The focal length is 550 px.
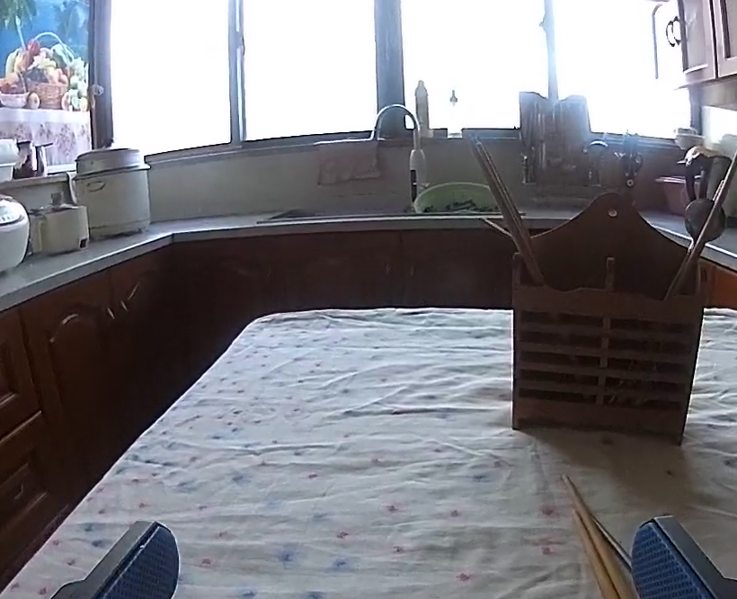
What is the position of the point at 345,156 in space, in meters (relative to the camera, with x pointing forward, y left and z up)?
(2.099, 0.091, 0.551)

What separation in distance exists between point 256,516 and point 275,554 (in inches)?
1.60

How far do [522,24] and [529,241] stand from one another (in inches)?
81.36

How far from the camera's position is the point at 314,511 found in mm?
329

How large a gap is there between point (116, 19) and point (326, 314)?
7.695ft

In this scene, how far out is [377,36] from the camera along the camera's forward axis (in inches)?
85.26

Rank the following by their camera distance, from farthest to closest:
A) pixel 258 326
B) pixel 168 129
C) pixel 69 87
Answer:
pixel 168 129
pixel 69 87
pixel 258 326

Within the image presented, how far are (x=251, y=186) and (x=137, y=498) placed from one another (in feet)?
6.461

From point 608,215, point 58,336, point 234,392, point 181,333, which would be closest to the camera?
point 608,215

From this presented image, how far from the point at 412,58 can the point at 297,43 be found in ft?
1.655

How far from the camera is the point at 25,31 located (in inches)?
67.29

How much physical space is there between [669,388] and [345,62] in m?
2.169

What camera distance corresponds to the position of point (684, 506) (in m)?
0.296

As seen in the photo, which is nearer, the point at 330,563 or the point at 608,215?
the point at 330,563

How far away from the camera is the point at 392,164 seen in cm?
207.0

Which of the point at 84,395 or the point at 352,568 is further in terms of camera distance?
the point at 84,395

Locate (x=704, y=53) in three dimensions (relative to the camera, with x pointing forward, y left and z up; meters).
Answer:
(1.435, -1.061, 0.835)

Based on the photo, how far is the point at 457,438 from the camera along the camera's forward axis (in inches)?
16.14

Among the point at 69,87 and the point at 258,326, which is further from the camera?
the point at 69,87

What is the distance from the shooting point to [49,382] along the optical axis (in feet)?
3.535

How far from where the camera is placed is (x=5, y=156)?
1555mm

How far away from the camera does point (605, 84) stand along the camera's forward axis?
2080mm

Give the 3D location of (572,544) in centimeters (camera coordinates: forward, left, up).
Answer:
(27.8, -11.5, -13.7)
